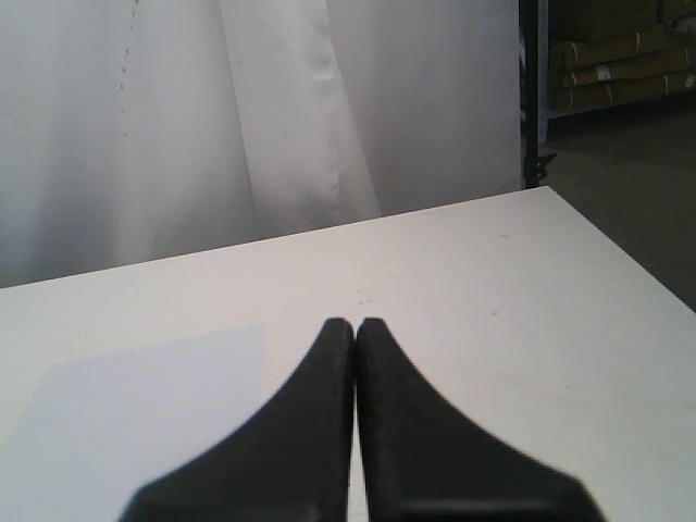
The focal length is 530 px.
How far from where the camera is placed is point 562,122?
290.7cm

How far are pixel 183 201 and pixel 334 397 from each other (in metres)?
0.69

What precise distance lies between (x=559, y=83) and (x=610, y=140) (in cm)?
38.8

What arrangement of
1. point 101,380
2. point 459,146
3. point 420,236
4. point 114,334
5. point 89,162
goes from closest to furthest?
point 101,380 → point 114,334 → point 420,236 → point 89,162 → point 459,146

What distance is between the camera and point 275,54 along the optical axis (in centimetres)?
66.7

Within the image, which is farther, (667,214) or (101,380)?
(667,214)

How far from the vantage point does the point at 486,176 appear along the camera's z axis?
81.3 centimetres

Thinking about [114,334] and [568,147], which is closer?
[114,334]

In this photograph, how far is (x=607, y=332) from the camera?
17.34 inches

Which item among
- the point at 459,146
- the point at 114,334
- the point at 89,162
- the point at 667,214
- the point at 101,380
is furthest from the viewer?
the point at 667,214

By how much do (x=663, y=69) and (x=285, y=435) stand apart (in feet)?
10.31

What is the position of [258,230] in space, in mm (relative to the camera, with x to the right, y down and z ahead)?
(-126, -14, 762)

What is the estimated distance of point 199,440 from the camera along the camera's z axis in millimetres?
400

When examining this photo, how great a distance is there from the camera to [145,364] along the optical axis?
1.607ft

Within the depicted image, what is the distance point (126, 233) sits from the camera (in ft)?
2.45

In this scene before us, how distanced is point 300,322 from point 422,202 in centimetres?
36.9

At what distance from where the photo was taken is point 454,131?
778mm

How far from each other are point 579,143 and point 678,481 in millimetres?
2548

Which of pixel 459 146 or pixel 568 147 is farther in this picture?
pixel 568 147

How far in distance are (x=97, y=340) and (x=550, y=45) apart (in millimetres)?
2725

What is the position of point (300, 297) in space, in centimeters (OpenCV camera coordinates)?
(-4.7, 5.9, 55.0)

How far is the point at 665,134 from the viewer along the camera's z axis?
2.55 metres

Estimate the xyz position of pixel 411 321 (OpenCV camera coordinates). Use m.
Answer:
(0.059, 0.074, 0.488)
